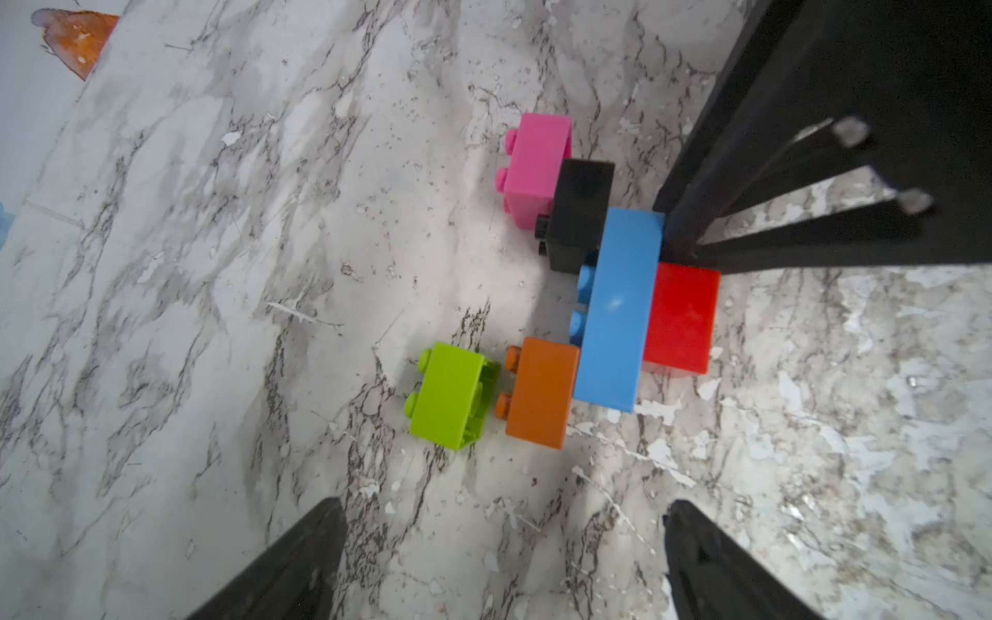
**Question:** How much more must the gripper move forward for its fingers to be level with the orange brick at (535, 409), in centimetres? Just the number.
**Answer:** 2.7

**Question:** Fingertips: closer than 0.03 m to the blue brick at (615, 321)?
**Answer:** No

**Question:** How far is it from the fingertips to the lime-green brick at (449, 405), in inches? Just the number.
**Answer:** 1.5

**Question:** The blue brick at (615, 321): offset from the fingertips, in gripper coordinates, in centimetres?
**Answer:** right 3.8, up 3.5, forward 3.9

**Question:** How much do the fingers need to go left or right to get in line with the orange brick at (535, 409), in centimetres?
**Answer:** right 1.2

